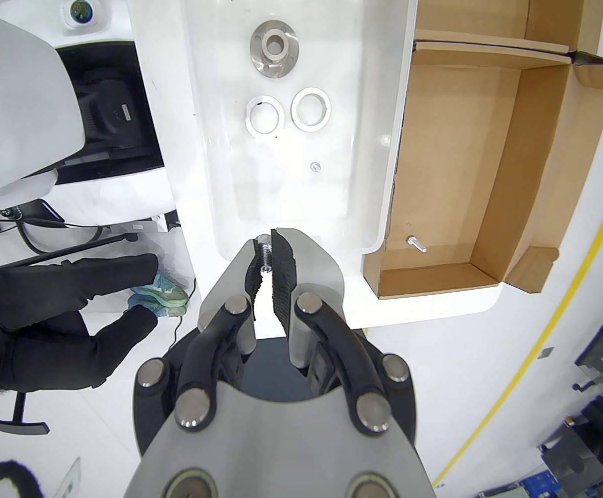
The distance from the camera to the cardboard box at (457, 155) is 35.4 cm.
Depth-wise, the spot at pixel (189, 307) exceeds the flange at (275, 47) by 102.0 cm.
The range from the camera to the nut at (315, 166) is 33.1 cm.
